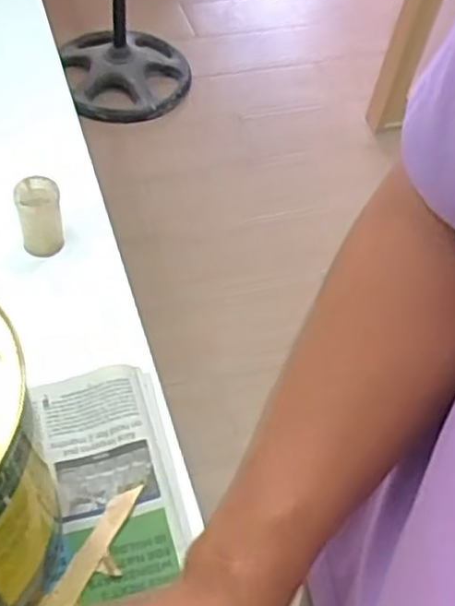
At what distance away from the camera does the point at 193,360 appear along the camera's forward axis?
1.515m

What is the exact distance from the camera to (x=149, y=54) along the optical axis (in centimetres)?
190.2

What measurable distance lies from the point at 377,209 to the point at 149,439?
258 mm

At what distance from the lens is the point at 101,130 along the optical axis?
180.3cm

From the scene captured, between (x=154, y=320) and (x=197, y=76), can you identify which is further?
(x=197, y=76)

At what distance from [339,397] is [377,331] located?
38 millimetres

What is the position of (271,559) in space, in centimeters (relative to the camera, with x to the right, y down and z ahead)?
(2.1, 12.2, 34.4)

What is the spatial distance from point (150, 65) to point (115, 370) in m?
1.515

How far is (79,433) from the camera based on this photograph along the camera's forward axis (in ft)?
1.753

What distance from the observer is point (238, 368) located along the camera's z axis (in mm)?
1558

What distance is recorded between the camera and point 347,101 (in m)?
2.092

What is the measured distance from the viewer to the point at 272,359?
5.257 ft

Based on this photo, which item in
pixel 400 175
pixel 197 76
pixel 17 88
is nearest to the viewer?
pixel 400 175

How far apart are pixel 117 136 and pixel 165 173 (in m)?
0.197

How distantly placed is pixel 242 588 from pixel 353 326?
0.137 meters

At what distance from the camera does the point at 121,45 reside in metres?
1.880

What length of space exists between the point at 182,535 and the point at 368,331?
22.5 centimetres

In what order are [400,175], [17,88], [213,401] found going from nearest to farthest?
[400,175]
[17,88]
[213,401]

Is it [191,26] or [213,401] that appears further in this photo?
[191,26]

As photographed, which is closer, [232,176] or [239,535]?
[239,535]

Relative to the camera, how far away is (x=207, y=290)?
5.086 ft

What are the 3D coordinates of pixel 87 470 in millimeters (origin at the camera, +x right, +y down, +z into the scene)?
(-103, 123, 518)

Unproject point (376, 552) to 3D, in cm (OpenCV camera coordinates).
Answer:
(8.0, 13.6, 39.5)
